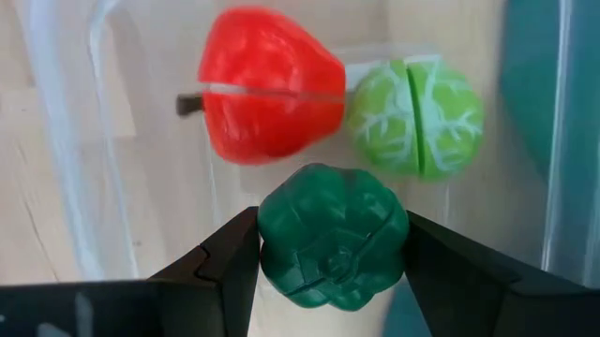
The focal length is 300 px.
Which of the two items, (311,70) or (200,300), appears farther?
(311,70)

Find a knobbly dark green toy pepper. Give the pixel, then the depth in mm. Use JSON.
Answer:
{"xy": [332, 233], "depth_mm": 87}

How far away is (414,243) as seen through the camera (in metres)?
0.094

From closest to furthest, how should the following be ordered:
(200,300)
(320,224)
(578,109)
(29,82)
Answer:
1. (200,300)
2. (320,224)
3. (578,109)
4. (29,82)

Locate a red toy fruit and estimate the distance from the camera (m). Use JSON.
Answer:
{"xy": [267, 89], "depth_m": 0.102}

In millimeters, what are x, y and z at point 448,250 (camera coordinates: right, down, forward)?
(39, 20, 78)

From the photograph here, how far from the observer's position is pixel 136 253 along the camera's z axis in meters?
0.178

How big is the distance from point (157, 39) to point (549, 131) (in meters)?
0.199

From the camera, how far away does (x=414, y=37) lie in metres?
0.146

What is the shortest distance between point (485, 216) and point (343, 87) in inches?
4.15

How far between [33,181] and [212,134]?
0.451 feet

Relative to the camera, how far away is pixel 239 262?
7.3 cm

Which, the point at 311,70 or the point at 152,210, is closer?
the point at 311,70

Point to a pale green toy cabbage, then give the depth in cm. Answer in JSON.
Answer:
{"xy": [418, 118], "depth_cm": 11.0}

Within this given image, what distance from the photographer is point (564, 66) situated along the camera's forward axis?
140mm

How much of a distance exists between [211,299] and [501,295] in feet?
0.188

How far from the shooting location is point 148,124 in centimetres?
16.2

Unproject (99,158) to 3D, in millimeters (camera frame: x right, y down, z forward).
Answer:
(-109, -7, 168)

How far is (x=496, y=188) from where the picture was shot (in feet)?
0.511

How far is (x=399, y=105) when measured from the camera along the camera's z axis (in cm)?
11.0
